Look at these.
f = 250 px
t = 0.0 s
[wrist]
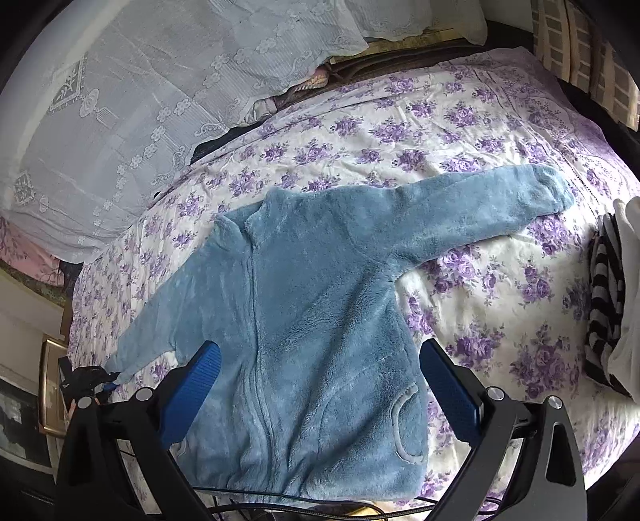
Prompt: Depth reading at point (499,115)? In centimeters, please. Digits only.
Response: 31.5

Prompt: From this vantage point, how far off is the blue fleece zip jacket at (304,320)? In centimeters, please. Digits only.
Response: 27.4

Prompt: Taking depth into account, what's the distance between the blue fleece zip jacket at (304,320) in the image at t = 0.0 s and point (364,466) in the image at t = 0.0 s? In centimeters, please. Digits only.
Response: 16.8

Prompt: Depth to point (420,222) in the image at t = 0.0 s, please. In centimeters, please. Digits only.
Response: 27.2

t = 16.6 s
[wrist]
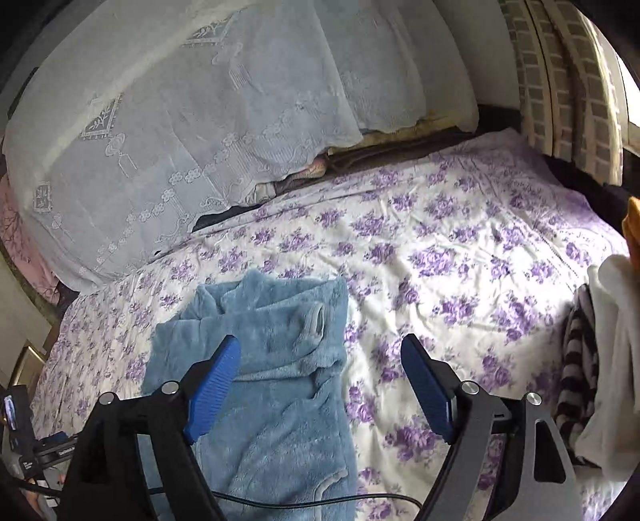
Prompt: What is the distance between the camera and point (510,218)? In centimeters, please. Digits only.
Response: 35.8

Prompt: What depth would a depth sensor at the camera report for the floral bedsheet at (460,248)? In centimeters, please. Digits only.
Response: 35.0

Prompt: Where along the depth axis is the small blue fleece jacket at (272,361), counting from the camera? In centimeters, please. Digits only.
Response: 27.1

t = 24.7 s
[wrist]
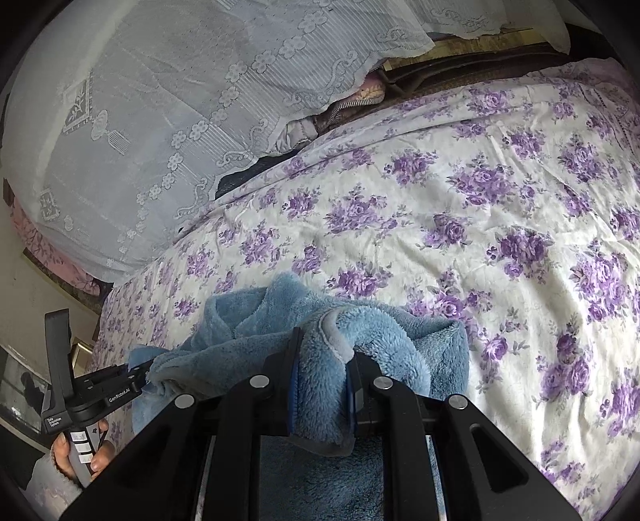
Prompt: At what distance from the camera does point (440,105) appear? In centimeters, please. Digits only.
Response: 26.4

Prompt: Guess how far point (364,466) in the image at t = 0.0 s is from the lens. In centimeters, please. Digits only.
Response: 16.3

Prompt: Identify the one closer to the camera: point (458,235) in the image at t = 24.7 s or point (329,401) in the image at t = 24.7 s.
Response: point (329,401) in the image at t = 24.7 s

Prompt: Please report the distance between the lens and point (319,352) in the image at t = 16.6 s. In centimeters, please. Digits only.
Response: 25.3

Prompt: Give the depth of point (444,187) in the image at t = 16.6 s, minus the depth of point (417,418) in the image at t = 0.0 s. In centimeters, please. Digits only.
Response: 28.2

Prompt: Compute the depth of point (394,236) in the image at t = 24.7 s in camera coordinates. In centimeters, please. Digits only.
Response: 23.5

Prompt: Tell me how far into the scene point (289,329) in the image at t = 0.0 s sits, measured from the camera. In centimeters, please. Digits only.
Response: 28.1

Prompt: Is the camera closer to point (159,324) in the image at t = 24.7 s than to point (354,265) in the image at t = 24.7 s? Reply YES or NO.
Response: NO.

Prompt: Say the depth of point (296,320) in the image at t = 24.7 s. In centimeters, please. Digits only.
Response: 23.0

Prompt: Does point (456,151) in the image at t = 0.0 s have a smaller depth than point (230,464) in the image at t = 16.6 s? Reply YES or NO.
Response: NO.

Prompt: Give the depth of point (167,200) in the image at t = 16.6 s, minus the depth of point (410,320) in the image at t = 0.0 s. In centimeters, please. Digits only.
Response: 41.7

